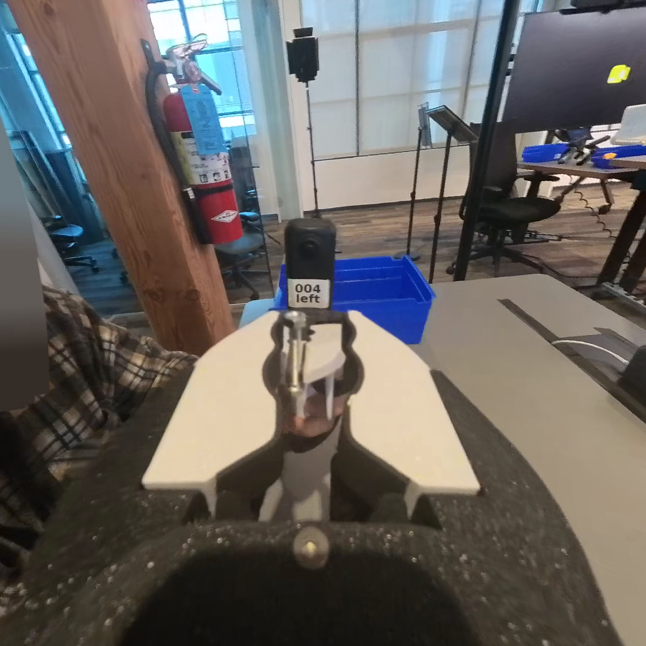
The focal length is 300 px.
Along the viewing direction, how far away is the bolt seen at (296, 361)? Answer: Approximately 153 millimetres.
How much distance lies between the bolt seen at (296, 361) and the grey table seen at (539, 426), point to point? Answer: Approximately 404 millimetres.
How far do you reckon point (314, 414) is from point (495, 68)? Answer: Approximately 1323 millimetres.
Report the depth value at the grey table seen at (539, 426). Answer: Approximately 402 millimetres.
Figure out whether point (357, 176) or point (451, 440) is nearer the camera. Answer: Point (451, 440).
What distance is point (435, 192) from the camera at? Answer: Approximately 5077 millimetres.
